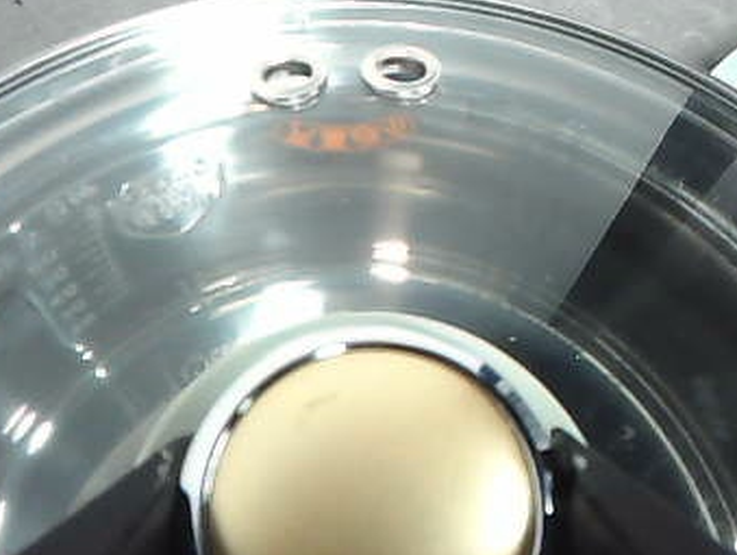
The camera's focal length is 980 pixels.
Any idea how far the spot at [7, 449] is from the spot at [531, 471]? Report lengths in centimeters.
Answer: Roughly 15.5 cm in a straight line.
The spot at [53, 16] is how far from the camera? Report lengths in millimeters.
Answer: 383 mm, roughly.
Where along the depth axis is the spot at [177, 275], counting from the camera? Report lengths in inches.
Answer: Its depth is about 9.3 in.
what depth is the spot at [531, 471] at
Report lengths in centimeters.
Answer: The spot at [531, 471] sits about 11.0 cm away.
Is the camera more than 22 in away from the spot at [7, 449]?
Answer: no
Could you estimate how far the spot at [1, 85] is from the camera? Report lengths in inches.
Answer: Its depth is about 8.1 in.
